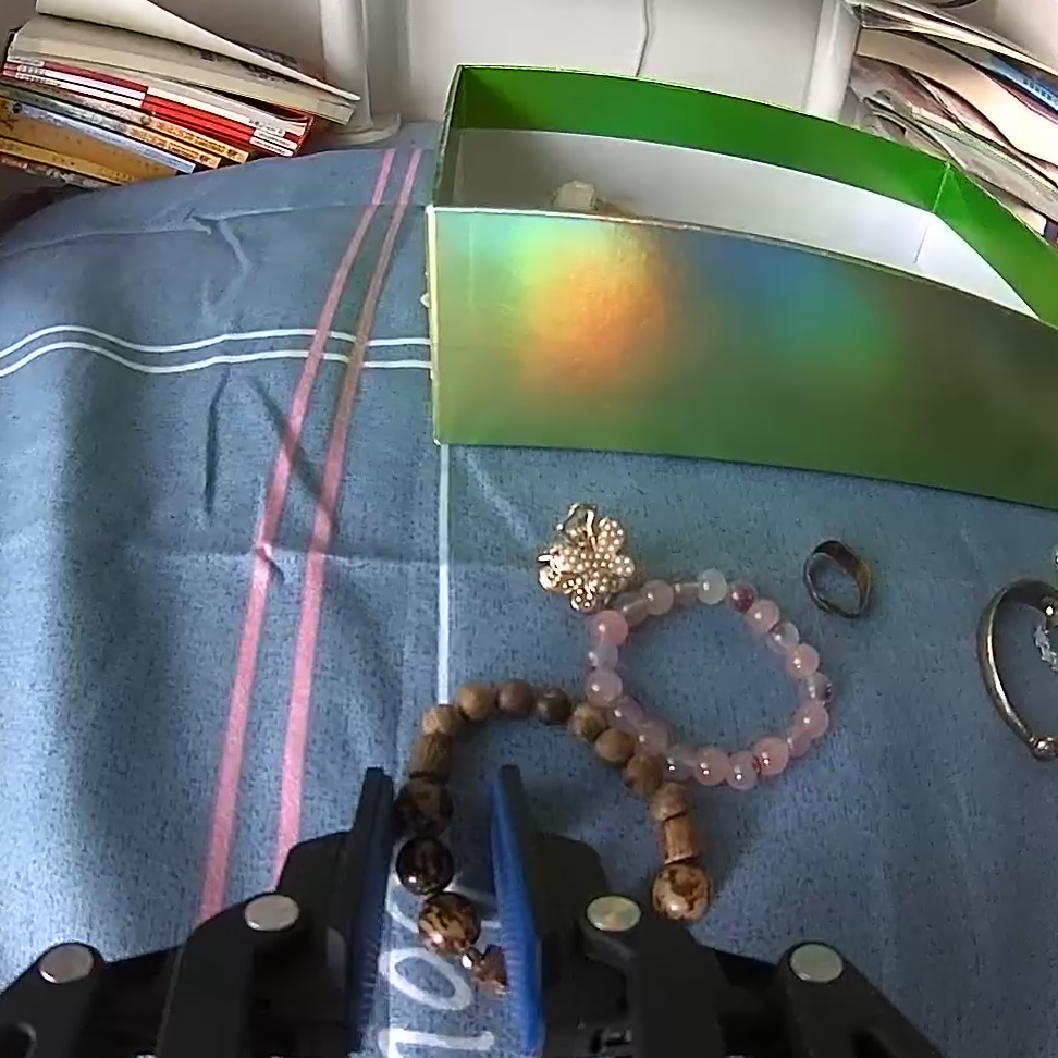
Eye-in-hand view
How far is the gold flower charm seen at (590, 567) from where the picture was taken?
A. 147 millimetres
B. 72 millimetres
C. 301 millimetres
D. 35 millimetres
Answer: A
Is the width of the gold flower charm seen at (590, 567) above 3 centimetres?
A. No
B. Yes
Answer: A
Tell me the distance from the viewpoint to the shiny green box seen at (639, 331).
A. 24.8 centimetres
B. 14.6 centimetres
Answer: B
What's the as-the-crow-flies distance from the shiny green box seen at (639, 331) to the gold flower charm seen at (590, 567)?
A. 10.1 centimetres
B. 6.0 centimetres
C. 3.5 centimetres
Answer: B
